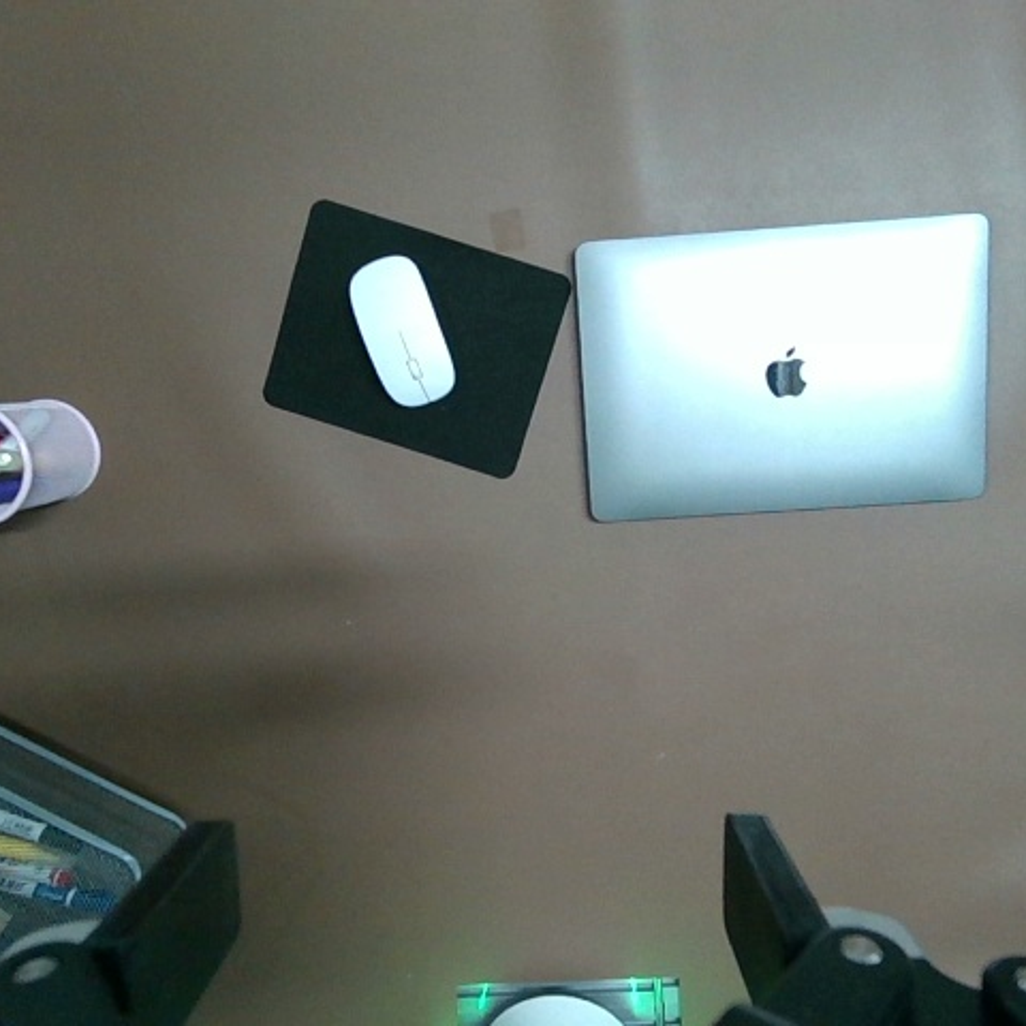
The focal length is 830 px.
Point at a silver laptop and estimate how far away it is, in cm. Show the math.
Pixel: (774, 368)
Opposite edges: (584, 380), (985, 355)
Span in pixels = sqrt((985 - 584)^2 + (380 - 355)^2) = 402 px
Physical span: about 29.9 cm
Depth = focal length * physical span / span in pixels = 830 * 29.9 / 402 = 61.7 cm
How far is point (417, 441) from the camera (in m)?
0.65
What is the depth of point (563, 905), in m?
0.71
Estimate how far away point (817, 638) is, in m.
0.66
